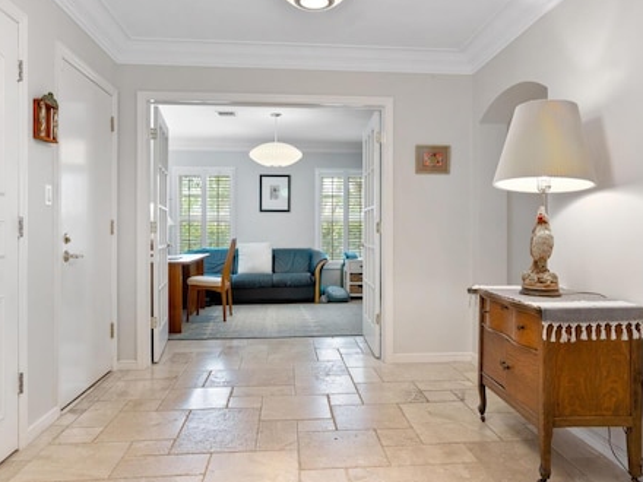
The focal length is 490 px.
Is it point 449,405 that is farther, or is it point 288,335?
point 288,335

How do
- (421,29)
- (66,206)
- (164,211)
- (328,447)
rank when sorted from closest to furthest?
(328,447) < (66,206) < (421,29) < (164,211)

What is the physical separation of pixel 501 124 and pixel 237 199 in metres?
4.99

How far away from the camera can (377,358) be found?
13.1 feet

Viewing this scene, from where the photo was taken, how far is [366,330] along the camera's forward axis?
4.59 metres

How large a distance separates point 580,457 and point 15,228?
283 cm

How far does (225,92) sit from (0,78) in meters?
1.79

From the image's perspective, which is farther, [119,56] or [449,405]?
[119,56]

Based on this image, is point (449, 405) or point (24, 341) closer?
point (24, 341)

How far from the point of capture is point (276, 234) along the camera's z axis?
808cm

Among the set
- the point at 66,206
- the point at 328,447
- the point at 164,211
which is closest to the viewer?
the point at 328,447

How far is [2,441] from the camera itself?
88.2 inches

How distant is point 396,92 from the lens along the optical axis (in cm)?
389

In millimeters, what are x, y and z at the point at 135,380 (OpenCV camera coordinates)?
(-1291, 966, 3460)

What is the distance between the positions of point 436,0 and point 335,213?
527cm

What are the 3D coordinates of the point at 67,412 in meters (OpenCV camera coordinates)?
(-1.45, 0.98, 2.86)

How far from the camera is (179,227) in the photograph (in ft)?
25.6

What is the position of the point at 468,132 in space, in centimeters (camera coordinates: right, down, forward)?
(119, -88, 395)

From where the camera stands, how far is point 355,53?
377 centimetres

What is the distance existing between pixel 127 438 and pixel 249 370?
1280 mm

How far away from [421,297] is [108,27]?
2995 mm

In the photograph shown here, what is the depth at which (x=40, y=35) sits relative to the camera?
8.43 feet

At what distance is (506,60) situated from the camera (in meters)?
3.32
